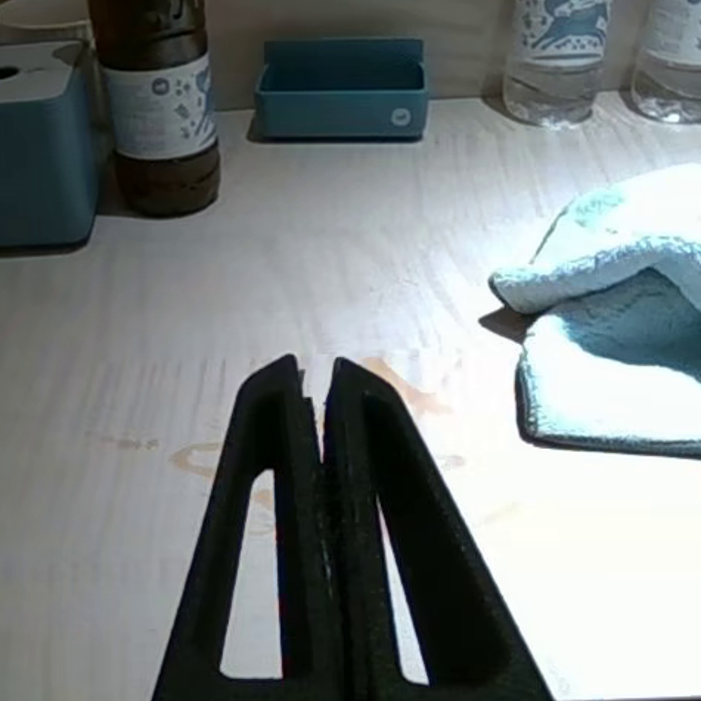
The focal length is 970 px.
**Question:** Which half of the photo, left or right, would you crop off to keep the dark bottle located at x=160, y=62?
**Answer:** Right

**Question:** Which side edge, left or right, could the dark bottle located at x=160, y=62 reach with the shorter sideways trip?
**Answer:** Left

